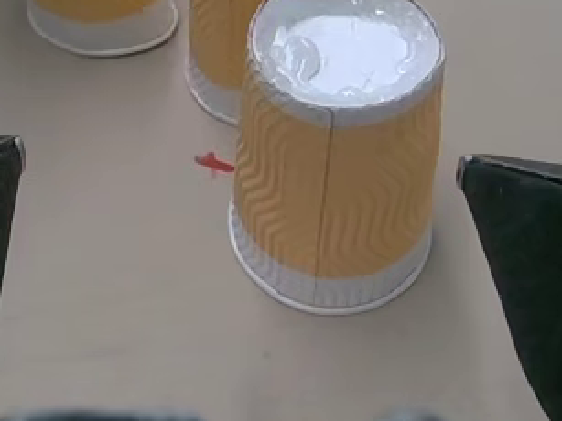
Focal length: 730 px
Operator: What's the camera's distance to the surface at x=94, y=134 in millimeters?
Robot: Approximately 296 mm.
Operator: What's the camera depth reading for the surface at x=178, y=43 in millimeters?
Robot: Depth: 331 mm.
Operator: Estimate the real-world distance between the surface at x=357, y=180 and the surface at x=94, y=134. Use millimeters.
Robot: Somewhere around 139 mm.
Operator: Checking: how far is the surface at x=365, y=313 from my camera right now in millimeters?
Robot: Close to 254 mm.
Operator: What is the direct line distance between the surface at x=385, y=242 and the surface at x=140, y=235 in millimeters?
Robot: ~96 mm
